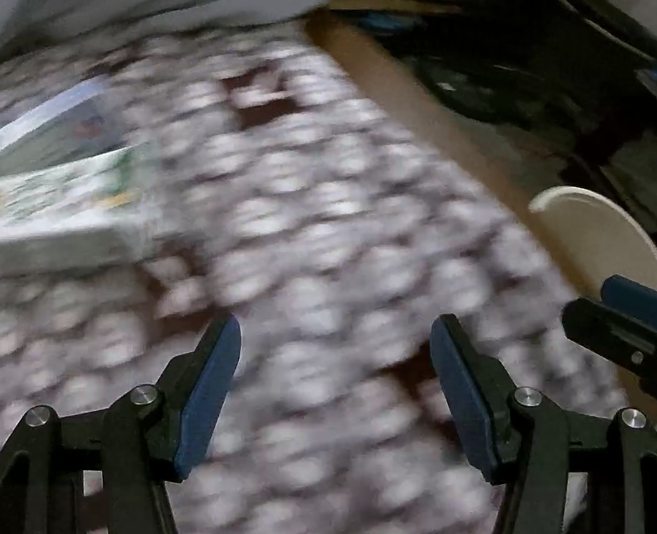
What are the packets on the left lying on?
The bubbly grey-white surface
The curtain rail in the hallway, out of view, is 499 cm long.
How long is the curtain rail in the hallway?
499 cm
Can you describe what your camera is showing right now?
A blurry view past dark gripper fingers with blue pads shows a surface covered in bubbly grey-white material with brown patches, some packets at the left, and a pale rounded object and dark clutter at the right.
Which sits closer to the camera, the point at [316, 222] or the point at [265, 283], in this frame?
the point at [265, 283]
